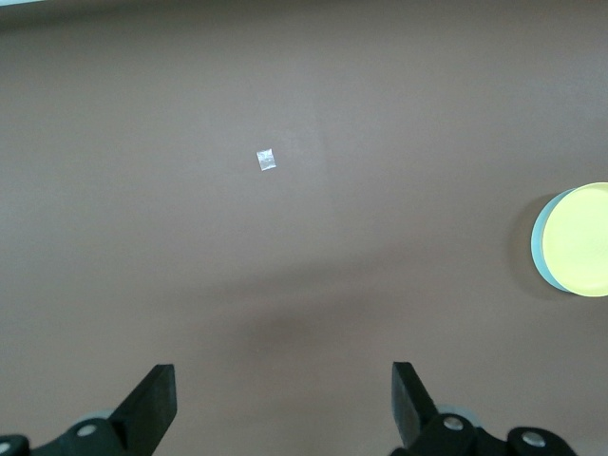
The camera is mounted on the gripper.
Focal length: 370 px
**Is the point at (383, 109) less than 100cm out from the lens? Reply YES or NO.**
YES

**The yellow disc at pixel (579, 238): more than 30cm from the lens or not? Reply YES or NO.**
YES

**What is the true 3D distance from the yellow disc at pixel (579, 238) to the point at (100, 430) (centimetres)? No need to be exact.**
about 71cm

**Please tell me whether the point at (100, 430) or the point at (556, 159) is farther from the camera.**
the point at (556, 159)

